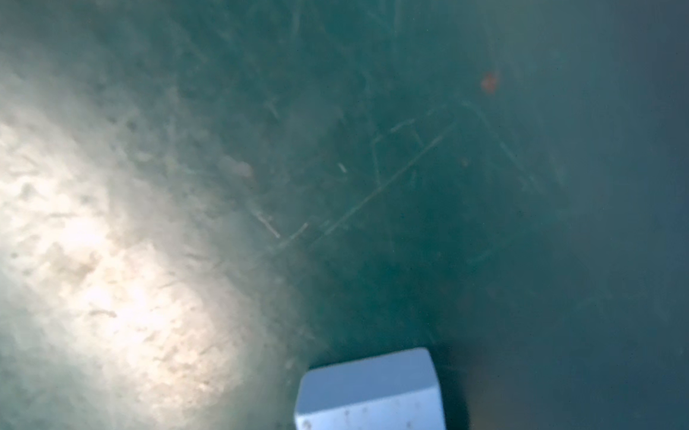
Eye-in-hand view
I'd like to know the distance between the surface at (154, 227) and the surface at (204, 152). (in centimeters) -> That's roughly 1.8 cm.
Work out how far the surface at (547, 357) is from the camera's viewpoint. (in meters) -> 0.089 m or so.
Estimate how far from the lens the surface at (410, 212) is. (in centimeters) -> Looks like 8.4 cm.
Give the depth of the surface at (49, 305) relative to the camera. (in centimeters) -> Around 8.9 cm.
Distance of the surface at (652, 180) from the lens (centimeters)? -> Maybe 8.3 cm.
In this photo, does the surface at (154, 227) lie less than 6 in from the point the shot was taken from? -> Yes.
